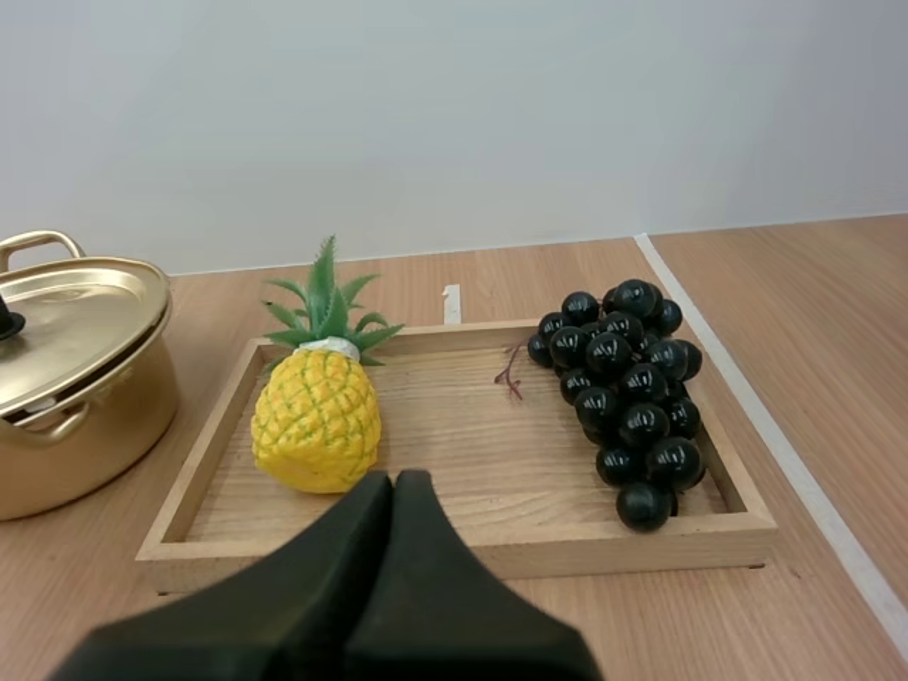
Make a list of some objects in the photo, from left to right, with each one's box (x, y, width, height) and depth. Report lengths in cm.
- gold metal pot: [0, 231, 177, 288]; 25.6 cm
- wooden tray: [138, 321, 638, 272]; 26.6 cm
- yellow toy pineapple: [251, 237, 152, 257]; 23.5 cm
- black grape bunch: [526, 279, 179, 253]; 25.5 cm

